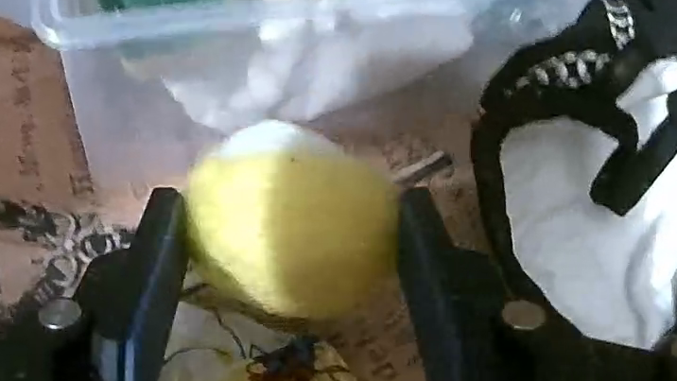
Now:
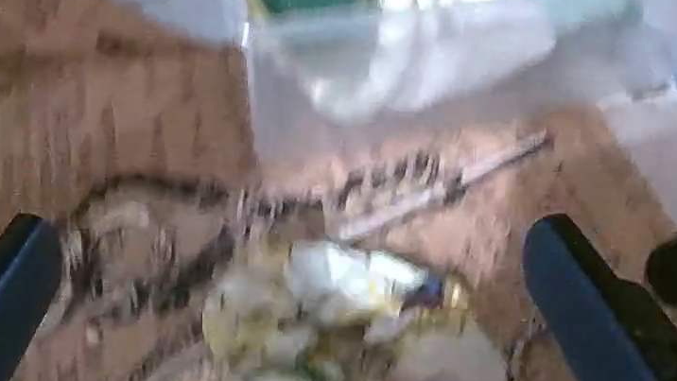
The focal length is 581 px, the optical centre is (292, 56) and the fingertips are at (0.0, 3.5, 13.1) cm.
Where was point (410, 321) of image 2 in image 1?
out of view
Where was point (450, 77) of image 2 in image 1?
[348, 80]
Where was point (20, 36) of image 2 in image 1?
out of view
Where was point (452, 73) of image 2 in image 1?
[350, 74]
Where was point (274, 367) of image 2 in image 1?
out of view
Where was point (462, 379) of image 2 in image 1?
out of view
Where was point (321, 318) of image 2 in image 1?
out of view
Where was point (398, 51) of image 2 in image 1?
[285, 48]
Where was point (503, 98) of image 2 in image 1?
[404, 107]
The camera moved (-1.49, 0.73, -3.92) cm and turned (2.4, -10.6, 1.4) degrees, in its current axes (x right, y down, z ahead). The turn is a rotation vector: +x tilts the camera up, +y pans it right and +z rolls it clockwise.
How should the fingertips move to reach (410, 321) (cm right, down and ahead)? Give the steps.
Same point in image 1: out of view, so can't triangulate
Depth ≈ 15.3 cm
Right of the camera ≈ 3.4 cm
Down from the camera ≈ 7.6 cm
From the fingertips = (right, down, depth) - fingertips = (3.4, 7.6, 15.3) - (0.0, 3.5, 13.1) = (3.4, 4.1, 2.2) cm
Would the fingertips close on that exact spot? no
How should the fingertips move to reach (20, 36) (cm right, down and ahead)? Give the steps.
Same point in image 1: out of view, so can't triangulate
Depth ≈ 22.8 cm
Right of the camera ≈ -11.6 cm
Down from the camera ≈ -0.9 cm
From the fingertips = (right, down, depth) - fingertips = (-11.6, -0.9, 22.8) - (0.0, 3.5, 13.1) = (-11.6, -4.4, 9.7) cm
Would the fingertips close on that exact spot? no
